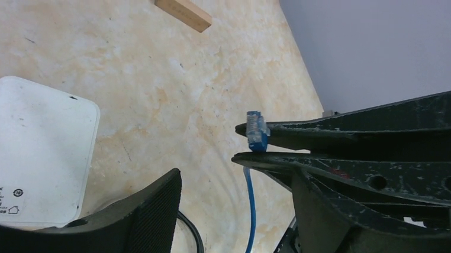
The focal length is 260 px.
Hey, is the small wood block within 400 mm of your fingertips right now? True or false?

true

